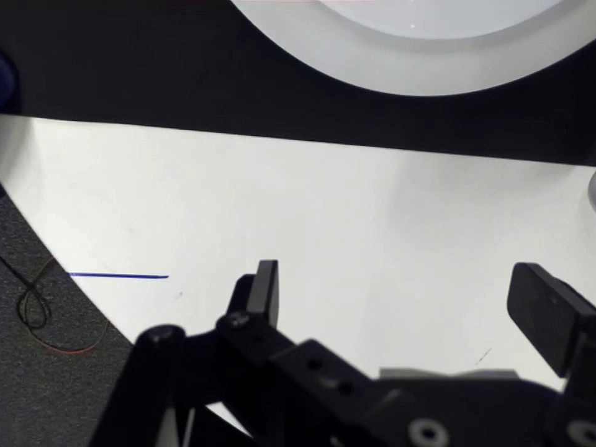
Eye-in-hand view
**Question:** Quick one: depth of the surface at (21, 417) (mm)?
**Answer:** The surface at (21, 417) sits about 1522 millimetres away.

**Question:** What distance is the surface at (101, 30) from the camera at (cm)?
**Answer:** About 21.3 centimetres from the camera.

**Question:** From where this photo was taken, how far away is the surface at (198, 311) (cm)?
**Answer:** It's roughly 30.6 centimetres from the lens.

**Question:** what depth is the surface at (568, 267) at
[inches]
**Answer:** The depth is 11.5 inches.

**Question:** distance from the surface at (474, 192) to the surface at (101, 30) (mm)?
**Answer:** About 226 millimetres.

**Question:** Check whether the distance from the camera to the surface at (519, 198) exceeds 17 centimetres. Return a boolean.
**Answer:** true

